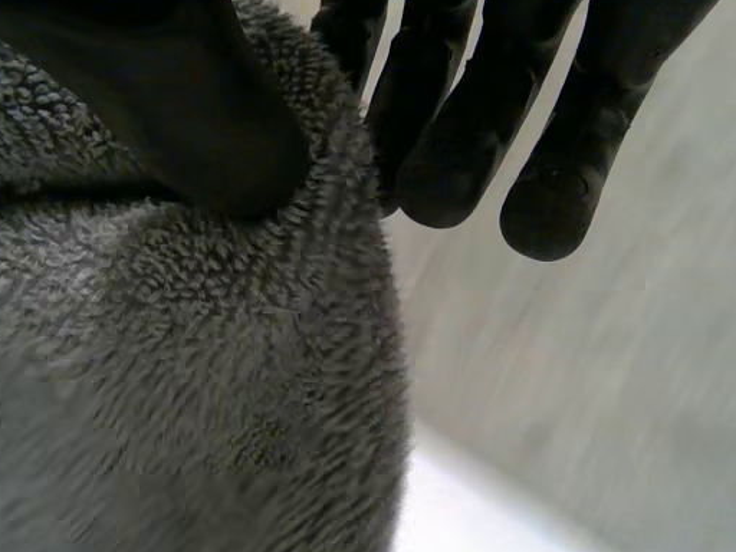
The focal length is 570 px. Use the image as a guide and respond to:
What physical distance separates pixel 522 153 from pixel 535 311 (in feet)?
0.58

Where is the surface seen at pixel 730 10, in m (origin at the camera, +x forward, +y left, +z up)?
(0.551, -0.359, 0.262)

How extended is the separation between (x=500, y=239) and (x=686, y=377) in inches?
9.09

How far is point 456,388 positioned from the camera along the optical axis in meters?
0.65

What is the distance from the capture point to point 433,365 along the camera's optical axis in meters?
0.67

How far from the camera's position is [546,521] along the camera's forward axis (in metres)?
0.60

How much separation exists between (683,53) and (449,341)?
0.39 m

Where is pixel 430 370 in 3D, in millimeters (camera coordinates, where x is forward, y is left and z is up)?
(668, -73, -110)

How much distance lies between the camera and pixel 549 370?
0.61 meters

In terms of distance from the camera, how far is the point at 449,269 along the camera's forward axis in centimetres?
66.5

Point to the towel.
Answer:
(127, 413)

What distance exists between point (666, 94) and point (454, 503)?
0.47 metres

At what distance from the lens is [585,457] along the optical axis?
1.935 ft

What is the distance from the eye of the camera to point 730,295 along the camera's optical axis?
1.776 ft

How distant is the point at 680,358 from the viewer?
55.7 cm
